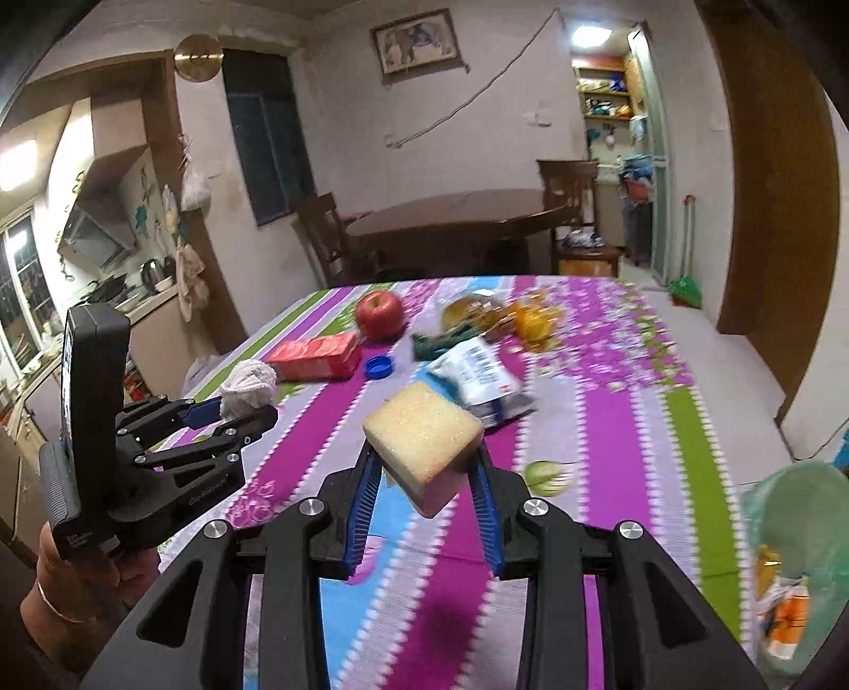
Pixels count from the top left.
Prompt: Which of the white printed packet at pixel (478, 380) or the red apple could a straight wire from the camera reach using the shorter length?
Response: the white printed packet

Prompt: Assuming the red apple and the white printed packet at pixel (478, 380) were identical in real size, which would cover more pixels, the red apple or the white printed packet at pixel (478, 380)?
Response: the white printed packet

Prompt: Suppose you list the objects from nearest to farthest relative to the camera. Is the dark green scrubber listed earlier than the yellow sponge block at pixel (422, 436)?
Response: no

